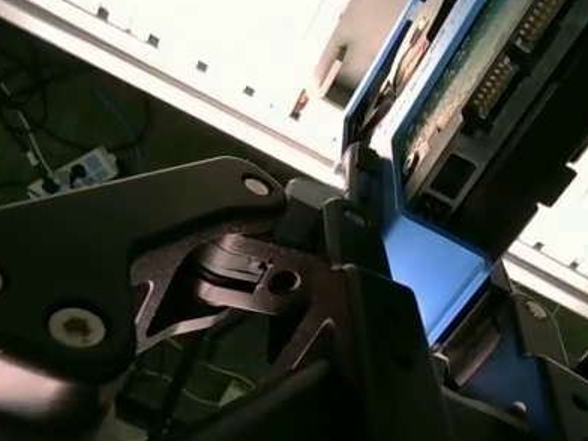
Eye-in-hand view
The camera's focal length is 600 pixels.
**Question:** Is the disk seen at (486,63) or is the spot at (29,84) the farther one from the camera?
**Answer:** spot at (29,84)

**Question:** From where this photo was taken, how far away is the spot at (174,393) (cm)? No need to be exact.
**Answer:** 168

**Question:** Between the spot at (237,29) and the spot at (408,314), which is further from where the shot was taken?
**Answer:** spot at (237,29)

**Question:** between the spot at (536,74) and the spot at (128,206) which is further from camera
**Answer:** spot at (536,74)

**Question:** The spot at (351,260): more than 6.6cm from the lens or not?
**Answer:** yes

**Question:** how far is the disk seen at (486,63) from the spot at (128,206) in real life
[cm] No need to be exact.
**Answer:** 8

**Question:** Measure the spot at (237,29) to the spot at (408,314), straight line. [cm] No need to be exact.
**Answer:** 40

